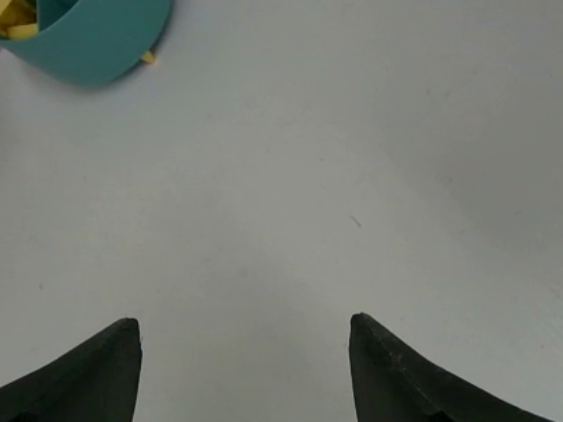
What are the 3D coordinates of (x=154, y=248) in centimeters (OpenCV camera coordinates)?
(-9.9, 2.9, 42.4)

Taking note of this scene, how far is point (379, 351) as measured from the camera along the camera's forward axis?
4.40 inches

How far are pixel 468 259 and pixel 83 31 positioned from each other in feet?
1.02

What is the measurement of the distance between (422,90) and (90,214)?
0.914 ft

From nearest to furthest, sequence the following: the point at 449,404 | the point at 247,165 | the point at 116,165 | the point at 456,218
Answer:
the point at 449,404 → the point at 456,218 → the point at 247,165 → the point at 116,165

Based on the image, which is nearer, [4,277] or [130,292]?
[130,292]

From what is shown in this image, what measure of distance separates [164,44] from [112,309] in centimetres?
22.5

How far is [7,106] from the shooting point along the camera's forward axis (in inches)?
20.94

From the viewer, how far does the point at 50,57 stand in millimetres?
425

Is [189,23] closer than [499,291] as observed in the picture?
No

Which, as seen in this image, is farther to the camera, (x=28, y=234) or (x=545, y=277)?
(x=28, y=234)

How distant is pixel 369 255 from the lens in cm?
36.0

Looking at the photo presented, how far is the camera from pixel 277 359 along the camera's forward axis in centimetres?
36.4

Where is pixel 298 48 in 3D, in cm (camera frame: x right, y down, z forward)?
(1.2, -12.0, 42.2)

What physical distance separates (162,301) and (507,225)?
244 millimetres

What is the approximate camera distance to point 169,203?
1.409 ft

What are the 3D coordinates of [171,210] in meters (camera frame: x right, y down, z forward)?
(-0.086, 0.000, 0.428)

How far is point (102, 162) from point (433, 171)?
0.889 feet

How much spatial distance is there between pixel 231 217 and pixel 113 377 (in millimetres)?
290

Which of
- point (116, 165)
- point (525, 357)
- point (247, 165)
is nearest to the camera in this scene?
point (525, 357)

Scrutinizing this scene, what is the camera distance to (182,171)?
0.43 m

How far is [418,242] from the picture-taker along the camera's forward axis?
0.35m

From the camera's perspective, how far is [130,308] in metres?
0.42
